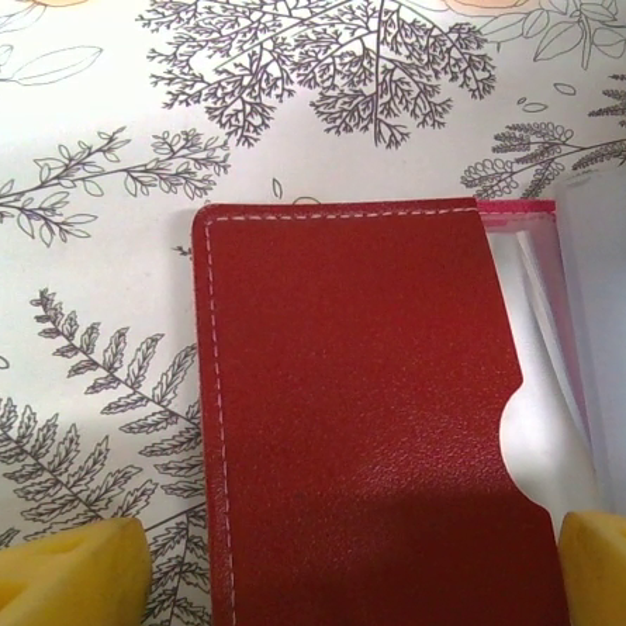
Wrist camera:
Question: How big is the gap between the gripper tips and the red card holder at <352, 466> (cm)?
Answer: 1.2cm away.

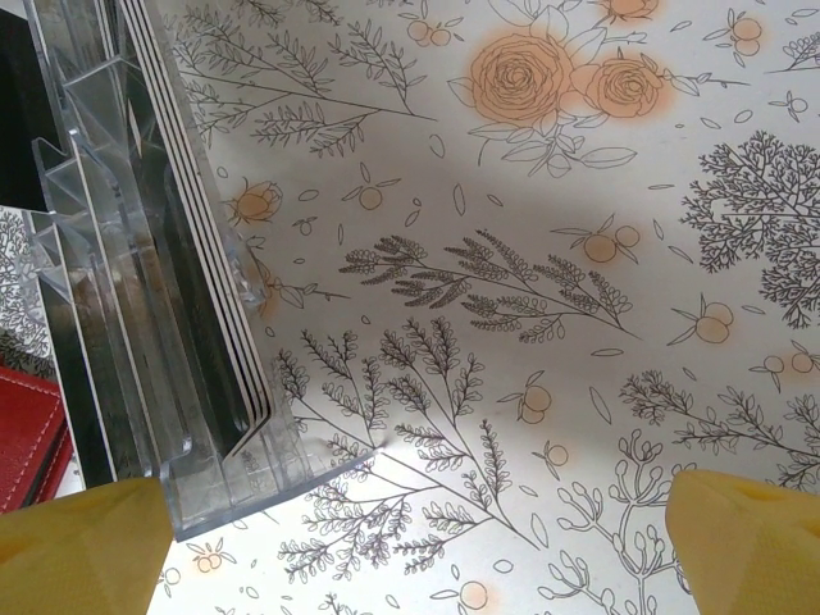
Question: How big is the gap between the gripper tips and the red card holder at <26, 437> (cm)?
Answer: 17.0cm away.

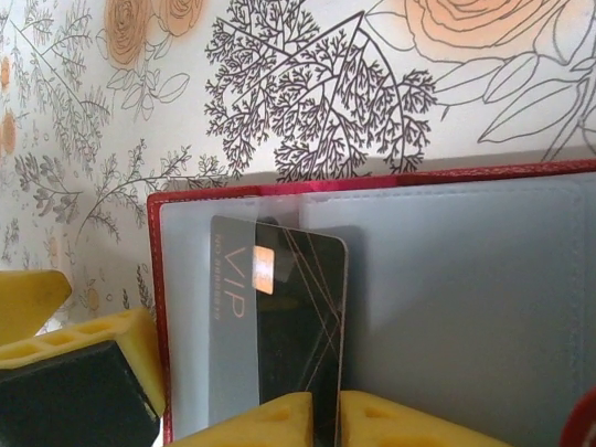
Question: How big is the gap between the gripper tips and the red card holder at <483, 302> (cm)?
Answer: 4.1cm away.

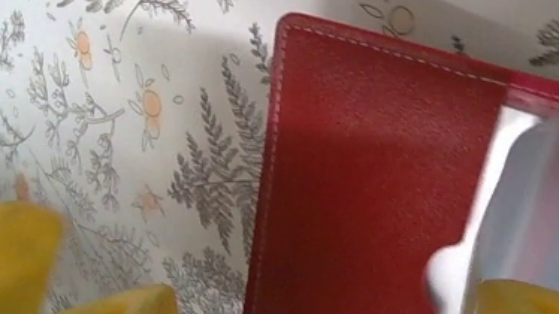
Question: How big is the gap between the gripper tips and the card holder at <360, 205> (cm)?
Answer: 5.6cm away.

